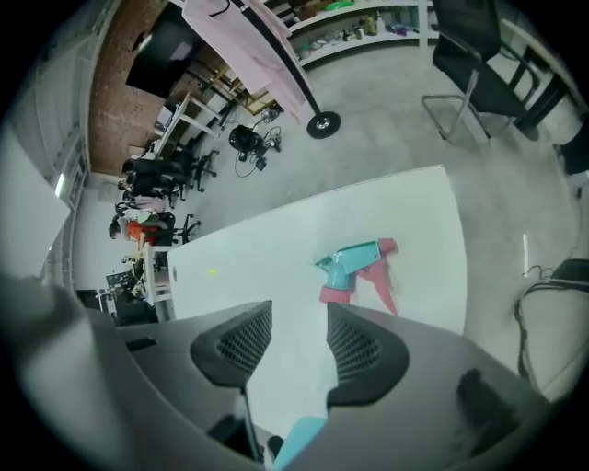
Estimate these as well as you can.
> What's the z-distance of pixel (225, 153) from the camera (metres)?
1.612
> i need the depth for pixel (212, 225)
Measure in metres.
1.582
> Distance, pixel (307, 119) to pixel (421, 246) (metres)?
1.451
